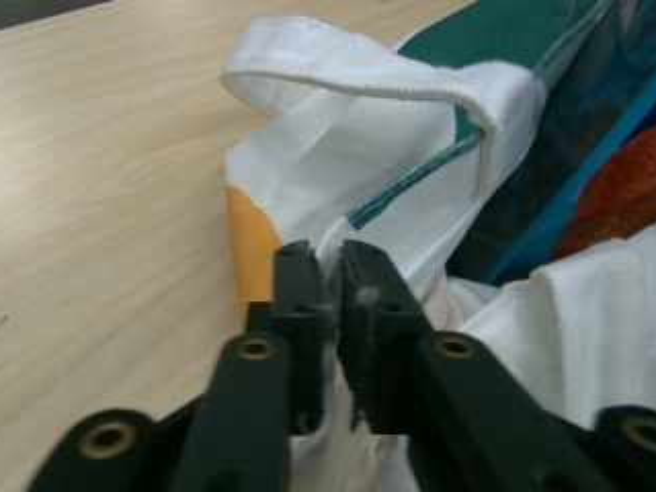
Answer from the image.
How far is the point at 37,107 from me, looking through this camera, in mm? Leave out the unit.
312
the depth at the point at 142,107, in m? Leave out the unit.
0.40
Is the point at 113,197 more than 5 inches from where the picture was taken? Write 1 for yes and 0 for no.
1
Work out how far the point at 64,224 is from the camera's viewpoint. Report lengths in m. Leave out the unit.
0.24
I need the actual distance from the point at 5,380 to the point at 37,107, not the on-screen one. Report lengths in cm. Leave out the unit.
23
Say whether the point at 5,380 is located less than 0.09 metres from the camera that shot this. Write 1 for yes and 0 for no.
0
